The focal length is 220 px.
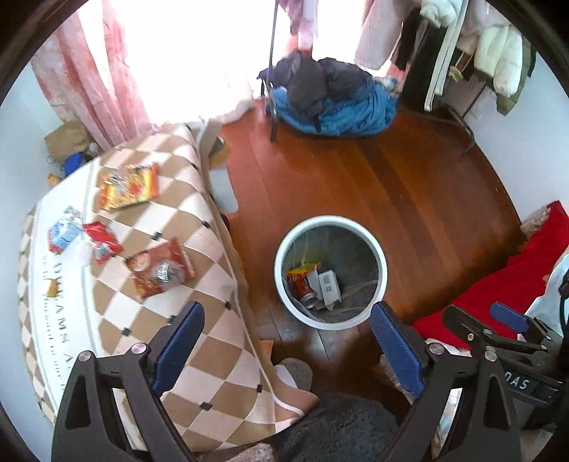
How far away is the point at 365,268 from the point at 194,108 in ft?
3.41

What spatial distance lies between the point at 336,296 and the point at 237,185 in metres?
0.54

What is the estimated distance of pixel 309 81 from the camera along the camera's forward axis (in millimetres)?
688

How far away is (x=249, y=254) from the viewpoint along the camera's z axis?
2.359ft

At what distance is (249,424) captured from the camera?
0.623 ft

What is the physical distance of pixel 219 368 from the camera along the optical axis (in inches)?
8.46

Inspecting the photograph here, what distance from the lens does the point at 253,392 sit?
217 mm

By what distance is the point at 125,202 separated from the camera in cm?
27.0

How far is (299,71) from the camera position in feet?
2.27

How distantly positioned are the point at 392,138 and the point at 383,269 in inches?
35.02

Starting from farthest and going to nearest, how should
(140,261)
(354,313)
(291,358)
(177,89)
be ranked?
(177,89) > (291,358) > (354,313) > (140,261)

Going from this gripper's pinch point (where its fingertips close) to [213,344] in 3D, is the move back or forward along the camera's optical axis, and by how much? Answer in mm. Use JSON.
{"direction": "forward", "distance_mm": 94}

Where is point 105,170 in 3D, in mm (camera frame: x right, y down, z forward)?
(-360, -138, 305)

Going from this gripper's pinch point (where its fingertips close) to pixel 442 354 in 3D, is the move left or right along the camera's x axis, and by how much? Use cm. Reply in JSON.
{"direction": "right", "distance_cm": 5.9}

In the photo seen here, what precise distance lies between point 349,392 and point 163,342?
0.74 metres

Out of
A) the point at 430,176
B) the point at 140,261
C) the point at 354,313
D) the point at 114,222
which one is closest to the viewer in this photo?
the point at 140,261

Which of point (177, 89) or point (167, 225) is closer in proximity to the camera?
point (167, 225)

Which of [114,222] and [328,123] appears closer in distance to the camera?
[114,222]

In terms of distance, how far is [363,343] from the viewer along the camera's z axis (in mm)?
642

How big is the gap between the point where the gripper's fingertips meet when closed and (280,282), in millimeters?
297

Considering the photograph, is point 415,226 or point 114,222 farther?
point 415,226

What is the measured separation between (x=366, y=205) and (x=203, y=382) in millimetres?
803

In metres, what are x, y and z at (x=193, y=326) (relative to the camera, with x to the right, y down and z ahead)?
(-0.045, 0.042, 0.093)

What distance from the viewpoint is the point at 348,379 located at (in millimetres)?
596

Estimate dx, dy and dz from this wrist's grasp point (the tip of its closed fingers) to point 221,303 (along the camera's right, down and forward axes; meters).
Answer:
(-0.080, 0.042, 0.120)

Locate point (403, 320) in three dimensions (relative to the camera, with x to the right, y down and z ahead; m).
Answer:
(0.427, 0.293, 0.675)

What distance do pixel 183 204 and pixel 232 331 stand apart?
187mm
